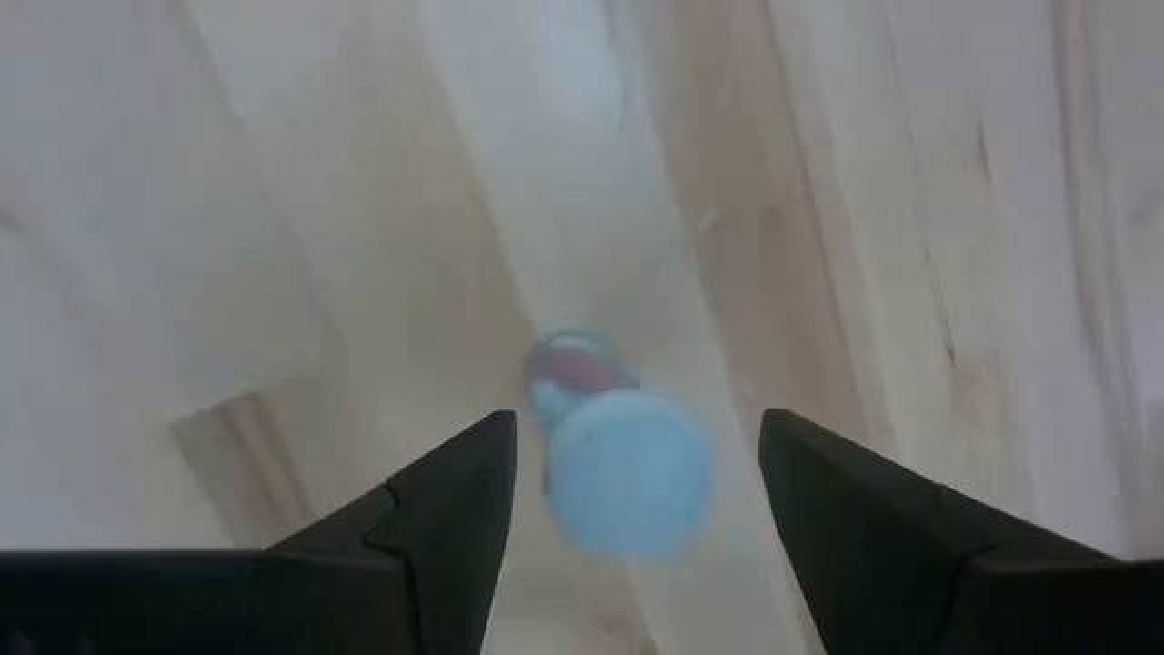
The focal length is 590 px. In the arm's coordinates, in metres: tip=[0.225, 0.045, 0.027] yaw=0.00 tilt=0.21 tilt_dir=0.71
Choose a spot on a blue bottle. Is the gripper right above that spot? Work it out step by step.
Blue bottle: pixel (619, 463)
Where the gripper would land: (642, 431)
Error right in the image ≈ -0.005 m
Error up in the image ≈ -0.005 m
Image right, in the arm's axes = (cos(yaw), sin(yaw)) = (cos(0.00), sin(0.00)) = (1.000, 0.000)
Image up, in the arm's axes = (-sin(yaw), cos(yaw)) = (0.000, 1.000)
Move = error right × image right + error up × image up = -0.005 × (1.000, 0.000) + (-0.005) × (0.000, 1.000) = (-0.005, -0.005) m
Goal = tip + move = (0.225, 0.045) + (-0.005, -0.005) = (0.220, 0.040) m
Distance to move = √((-0.005)² + (-0.005)²) = 0.007 m
Lined up (within 0.02 m)? 0.007 < 0.02, so yes
